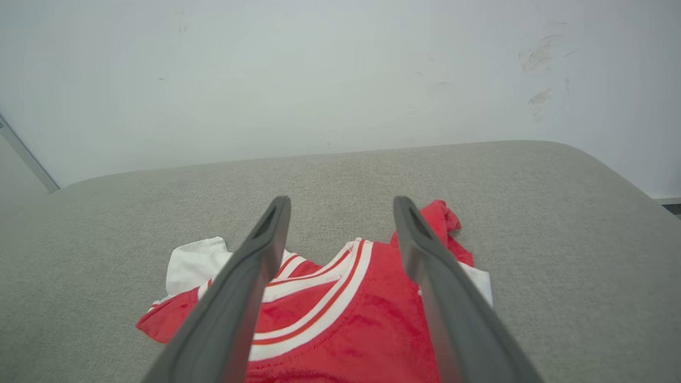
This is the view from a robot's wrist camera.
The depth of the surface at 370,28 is 20 inches.
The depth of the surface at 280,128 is 26 inches.
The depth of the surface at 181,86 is 24 inches.
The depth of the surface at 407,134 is 25 inches.
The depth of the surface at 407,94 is 23 inches.
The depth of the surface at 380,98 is 23 inches.
